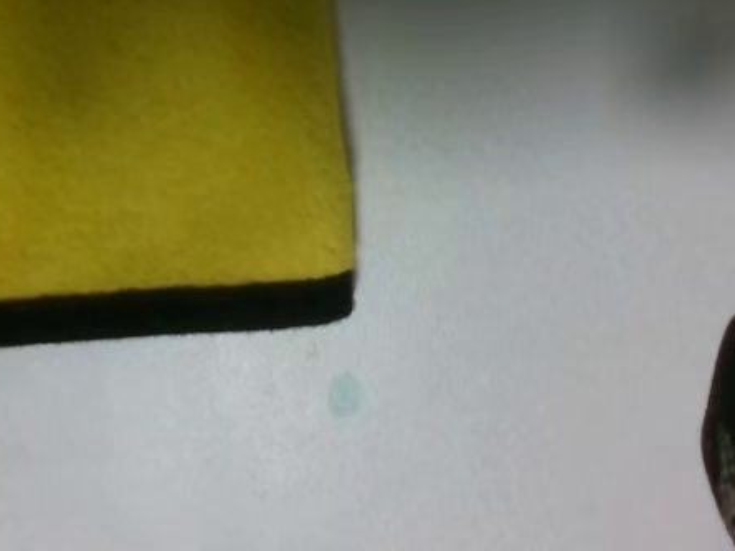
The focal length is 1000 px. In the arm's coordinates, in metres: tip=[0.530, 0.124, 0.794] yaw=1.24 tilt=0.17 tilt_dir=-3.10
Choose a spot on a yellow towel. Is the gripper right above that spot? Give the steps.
Yellow towel: at (27, 51)
Going straight down, the gripper lands at: (291, 244)
Error right in the image ≈ -0.046 m
Error up in the image ≈ 0.036 m
Image right, in the arm's axes = (cos(yaw), sin(yaw)) = (cos(1.24), sin(1.24)) = (0.325, 0.946)
Image up, in the arm's axes = (-sin(yaw), cos(yaw)) = (-0.946, 0.325)
Move = error right × image right + error up × image up = -0.046 × (0.325, 0.946) + 0.036 × (-0.946, 0.325) = (-0.049, -0.032) m
Target = tip + move = (0.530, 0.124) + (-0.049, -0.032) = (0.481, 0.092) m
Distance to move = √((-0.049)² + (-0.032)²) = 0.059 m
Lined up (within 0.02 m)? 0.059 ≥ 0.02, so no
